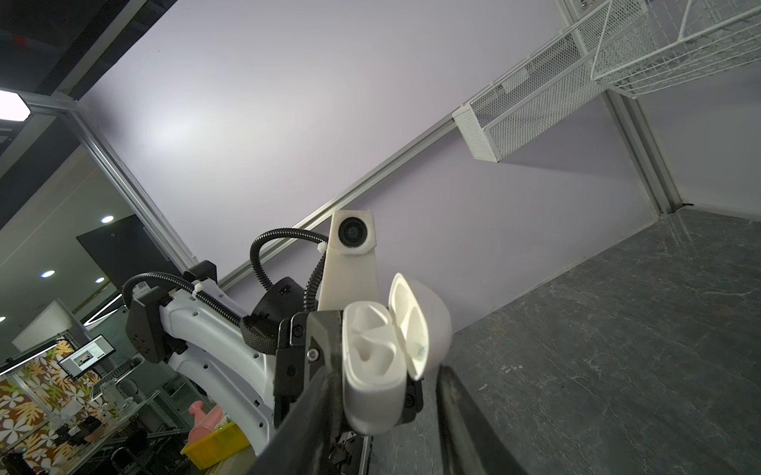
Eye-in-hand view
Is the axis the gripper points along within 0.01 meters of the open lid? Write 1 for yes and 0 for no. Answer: 0
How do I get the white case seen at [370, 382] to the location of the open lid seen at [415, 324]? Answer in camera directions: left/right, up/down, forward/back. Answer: 0.016 meters to the right, then 0.014 meters up, then 0.009 meters forward
